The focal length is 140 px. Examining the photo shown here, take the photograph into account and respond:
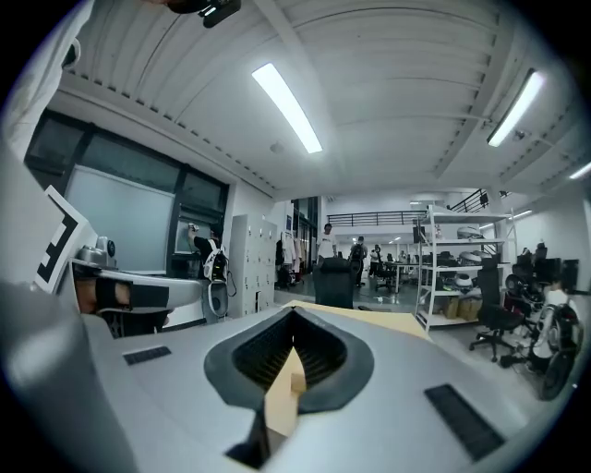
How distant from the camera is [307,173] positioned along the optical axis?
8.888ft

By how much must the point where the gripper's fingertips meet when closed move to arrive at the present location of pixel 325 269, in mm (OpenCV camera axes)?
(361, 285, 1430)

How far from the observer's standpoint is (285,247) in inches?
137.65

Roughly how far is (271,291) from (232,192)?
6.937ft

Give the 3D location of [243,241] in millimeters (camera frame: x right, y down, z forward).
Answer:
(-818, 38, 2192)

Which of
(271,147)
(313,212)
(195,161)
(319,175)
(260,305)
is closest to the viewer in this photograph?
(271,147)

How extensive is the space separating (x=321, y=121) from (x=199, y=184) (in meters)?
2.223

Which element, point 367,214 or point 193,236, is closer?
point 193,236

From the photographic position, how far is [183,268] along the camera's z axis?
6.157 ft

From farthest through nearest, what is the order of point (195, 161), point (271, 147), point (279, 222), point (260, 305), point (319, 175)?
point (279, 222) → point (319, 175) → point (260, 305) → point (195, 161) → point (271, 147)

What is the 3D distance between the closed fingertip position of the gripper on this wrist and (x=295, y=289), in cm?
365.4

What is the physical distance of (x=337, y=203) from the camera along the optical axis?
4897 millimetres

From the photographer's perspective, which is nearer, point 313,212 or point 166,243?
point 166,243

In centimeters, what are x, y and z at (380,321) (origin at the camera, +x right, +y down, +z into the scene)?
(57.8, 55.0, 76.6)

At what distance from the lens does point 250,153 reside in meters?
2.136

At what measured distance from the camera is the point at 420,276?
1.959 m

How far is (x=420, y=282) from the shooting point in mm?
1946

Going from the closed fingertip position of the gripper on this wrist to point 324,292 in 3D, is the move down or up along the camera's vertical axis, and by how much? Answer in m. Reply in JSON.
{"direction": "down", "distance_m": 0.537}

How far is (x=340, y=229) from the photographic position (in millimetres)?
4722

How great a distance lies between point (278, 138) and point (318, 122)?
62.3 centimetres

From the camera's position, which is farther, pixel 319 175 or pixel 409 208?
pixel 409 208

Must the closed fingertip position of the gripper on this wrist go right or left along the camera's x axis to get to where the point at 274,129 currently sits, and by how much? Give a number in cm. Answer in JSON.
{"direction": "left", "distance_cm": 25.7}

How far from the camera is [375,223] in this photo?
419.6cm

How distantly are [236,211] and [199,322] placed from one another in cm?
201.3

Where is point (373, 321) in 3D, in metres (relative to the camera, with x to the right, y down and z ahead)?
(0.533, 0.548, 0.789)

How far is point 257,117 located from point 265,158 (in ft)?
2.826

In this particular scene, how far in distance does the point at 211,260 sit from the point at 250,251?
0.755 meters
